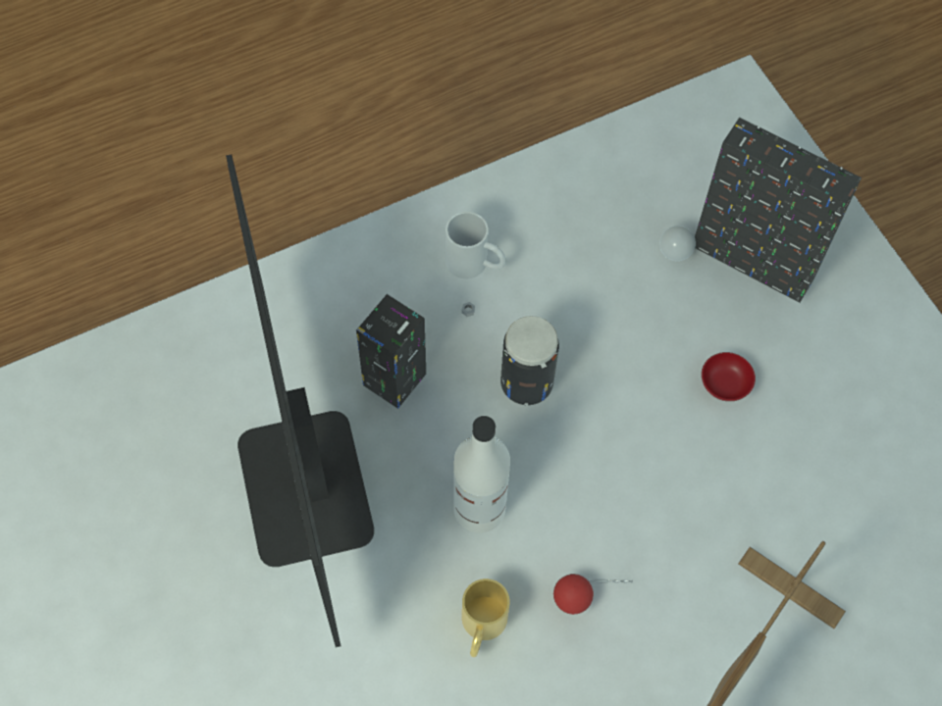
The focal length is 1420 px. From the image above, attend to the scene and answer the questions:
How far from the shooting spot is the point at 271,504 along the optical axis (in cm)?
206.9

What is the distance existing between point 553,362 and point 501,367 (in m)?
0.094

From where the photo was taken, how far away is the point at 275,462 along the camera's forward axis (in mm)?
2099

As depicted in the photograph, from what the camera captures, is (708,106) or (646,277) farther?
(708,106)

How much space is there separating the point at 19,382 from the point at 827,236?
122.8 centimetres

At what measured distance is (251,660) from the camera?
197.7cm

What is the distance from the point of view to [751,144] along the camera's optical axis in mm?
2023

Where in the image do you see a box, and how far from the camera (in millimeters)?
[392,350], 1987 millimeters

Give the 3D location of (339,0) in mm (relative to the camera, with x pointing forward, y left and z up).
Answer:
(3264, 303, 810)

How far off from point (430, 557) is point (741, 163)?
72.2cm

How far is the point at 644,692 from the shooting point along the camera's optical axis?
1.964 m

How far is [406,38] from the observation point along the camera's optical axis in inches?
126.66

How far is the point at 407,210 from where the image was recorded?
7.574 feet

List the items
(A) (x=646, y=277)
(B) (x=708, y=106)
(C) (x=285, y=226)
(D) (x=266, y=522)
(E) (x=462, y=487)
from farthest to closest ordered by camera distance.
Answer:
(C) (x=285, y=226)
(B) (x=708, y=106)
(A) (x=646, y=277)
(D) (x=266, y=522)
(E) (x=462, y=487)

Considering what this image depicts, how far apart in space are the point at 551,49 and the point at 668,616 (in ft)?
5.251

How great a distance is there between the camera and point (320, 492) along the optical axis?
2047mm

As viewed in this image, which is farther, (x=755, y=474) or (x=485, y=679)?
(x=755, y=474)

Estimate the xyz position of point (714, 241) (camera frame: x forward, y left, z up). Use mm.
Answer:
(2236, -384, 175)

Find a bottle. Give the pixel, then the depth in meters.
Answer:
(481, 479), 1.889 meters
